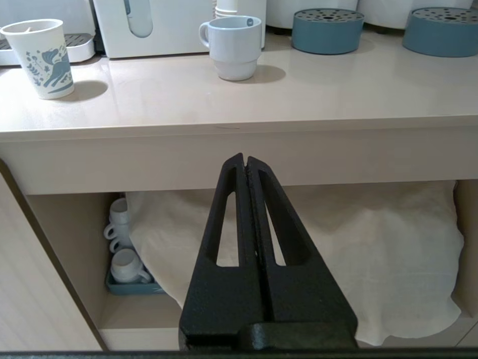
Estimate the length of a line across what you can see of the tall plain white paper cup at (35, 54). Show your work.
Real size ≈ 11.0 cm
Opposite edges: (30, 20), (43, 99)
Size in the image = √((43 - 30)² + (99 - 20)²) = 80 px
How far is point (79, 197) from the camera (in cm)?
63.8
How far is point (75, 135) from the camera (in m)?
0.393
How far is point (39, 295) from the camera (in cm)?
59.1
